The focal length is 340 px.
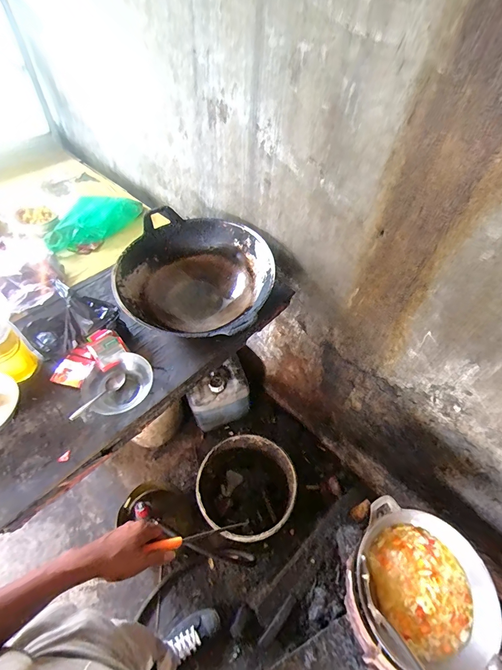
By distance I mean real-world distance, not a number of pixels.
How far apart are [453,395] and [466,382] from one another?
59 millimetres

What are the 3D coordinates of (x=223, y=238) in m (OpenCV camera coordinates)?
(-0.086, -0.296, 1.029)

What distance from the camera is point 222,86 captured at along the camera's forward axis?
2.702 ft

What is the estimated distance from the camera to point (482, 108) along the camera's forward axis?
490 mm

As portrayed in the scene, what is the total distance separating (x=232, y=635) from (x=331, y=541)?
1.874 feet

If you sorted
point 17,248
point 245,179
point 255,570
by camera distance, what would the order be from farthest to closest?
point 255,570
point 17,248
point 245,179

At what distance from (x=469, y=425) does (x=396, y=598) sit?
0.422m

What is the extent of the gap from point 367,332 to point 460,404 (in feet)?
0.913

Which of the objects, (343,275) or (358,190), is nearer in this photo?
(358,190)

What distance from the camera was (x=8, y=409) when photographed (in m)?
0.746

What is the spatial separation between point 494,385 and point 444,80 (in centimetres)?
58.7

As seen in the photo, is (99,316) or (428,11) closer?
(428,11)

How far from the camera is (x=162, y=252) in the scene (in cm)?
102.1

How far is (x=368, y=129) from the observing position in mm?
621

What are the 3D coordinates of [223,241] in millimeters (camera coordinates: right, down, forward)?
(-86, -289, 1030)

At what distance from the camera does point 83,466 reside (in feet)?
2.329

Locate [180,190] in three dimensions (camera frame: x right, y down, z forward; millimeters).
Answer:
(-254, -517, 1201)

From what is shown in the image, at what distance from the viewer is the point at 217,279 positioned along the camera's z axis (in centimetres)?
105.2

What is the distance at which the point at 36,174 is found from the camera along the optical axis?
1.466 metres

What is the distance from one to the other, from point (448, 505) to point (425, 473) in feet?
0.413

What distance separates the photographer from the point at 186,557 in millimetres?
1175

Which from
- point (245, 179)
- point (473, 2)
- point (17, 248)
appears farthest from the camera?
point (17, 248)

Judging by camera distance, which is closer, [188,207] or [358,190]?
[358,190]
